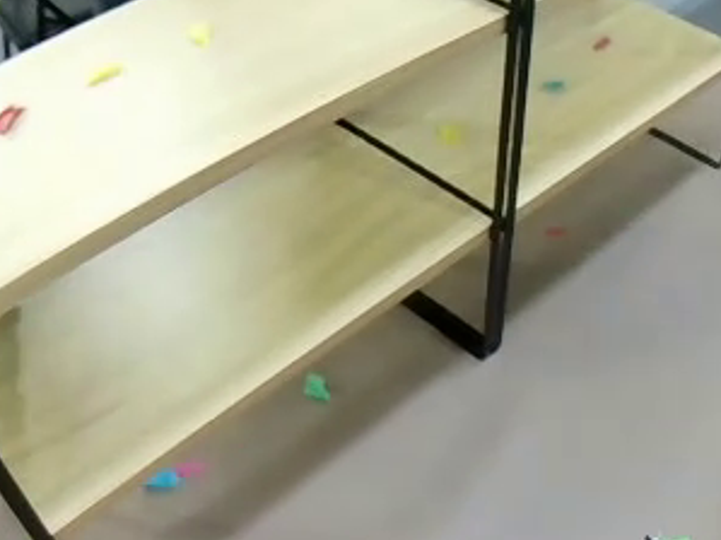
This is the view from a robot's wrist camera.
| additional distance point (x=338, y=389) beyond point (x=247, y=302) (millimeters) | 143 |
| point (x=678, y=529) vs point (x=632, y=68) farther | point (x=632, y=68) |
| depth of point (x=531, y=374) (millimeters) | 760 |
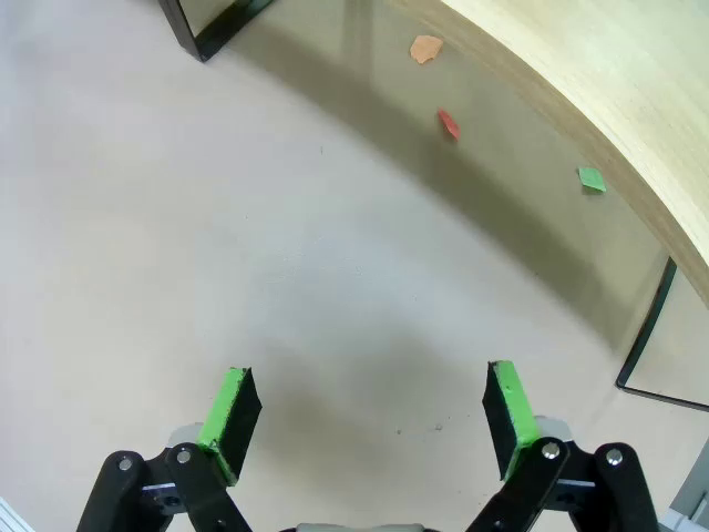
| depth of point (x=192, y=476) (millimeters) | 84 |
